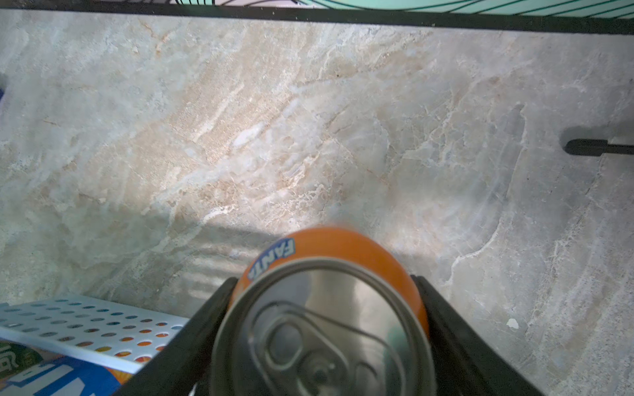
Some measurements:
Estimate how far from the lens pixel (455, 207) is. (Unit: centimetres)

Roughly 20.0 centimetres

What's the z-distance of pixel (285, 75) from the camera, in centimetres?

Roughly 24.6 centimetres

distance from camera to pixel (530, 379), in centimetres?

Roughly 16.7 centimetres

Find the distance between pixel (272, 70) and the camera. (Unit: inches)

Roughly 9.8 inches

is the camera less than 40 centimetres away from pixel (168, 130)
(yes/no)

Yes

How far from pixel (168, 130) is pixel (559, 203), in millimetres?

Roughly 384 millimetres

